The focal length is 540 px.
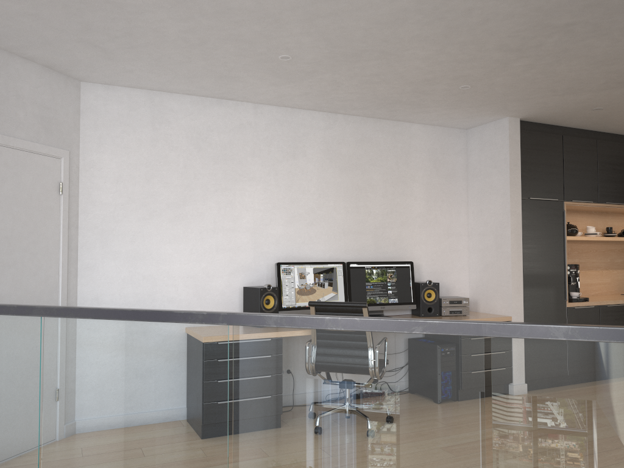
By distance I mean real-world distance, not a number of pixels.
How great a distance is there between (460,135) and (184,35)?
344 centimetres

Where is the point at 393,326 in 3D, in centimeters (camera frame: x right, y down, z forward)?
(30, 34, 199)

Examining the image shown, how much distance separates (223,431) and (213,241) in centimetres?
254

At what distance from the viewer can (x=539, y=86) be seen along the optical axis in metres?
4.36

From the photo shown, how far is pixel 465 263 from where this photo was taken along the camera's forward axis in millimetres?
5767

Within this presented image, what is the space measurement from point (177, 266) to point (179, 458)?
234cm

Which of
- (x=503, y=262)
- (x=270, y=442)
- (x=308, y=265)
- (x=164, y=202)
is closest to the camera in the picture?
(x=270, y=442)

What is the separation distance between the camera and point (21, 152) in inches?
145

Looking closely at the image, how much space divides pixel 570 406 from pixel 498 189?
3.88m

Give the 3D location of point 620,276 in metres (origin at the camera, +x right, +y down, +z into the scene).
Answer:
(3.88, 0.53, 6.81)

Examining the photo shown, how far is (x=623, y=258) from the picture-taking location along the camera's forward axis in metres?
6.85

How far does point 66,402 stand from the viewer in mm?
2510

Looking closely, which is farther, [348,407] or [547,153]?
[547,153]

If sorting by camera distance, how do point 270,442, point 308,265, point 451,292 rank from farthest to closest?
point 451,292 > point 308,265 > point 270,442

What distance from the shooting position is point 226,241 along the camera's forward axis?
4.66m

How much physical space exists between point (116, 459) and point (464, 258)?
4.25 meters

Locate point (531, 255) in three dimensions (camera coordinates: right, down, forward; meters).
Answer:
(2.18, 0.21, 5.36)

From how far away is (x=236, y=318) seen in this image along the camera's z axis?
2.21 meters

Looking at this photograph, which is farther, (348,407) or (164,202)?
(164,202)

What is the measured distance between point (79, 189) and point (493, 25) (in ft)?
10.4

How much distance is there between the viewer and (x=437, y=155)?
567 cm

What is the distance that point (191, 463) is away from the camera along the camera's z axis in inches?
89.5
